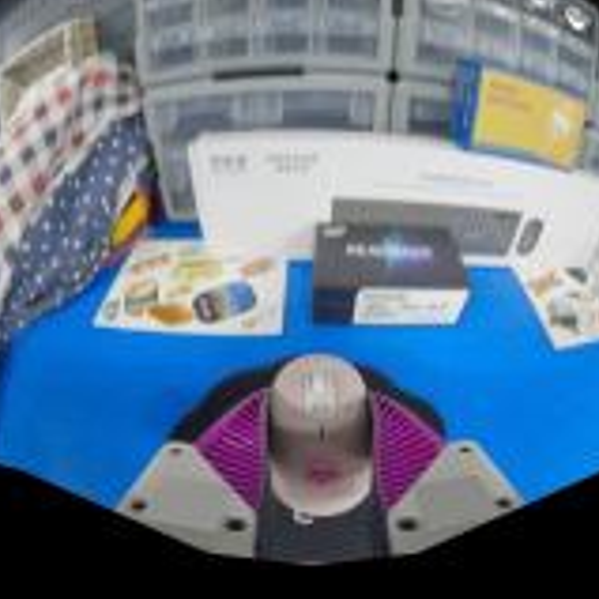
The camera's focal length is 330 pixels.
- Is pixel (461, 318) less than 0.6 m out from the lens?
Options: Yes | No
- Yes
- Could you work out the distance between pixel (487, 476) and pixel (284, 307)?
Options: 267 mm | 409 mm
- 267 mm
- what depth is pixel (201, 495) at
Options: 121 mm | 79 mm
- 79 mm
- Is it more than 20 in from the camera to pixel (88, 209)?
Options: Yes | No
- No
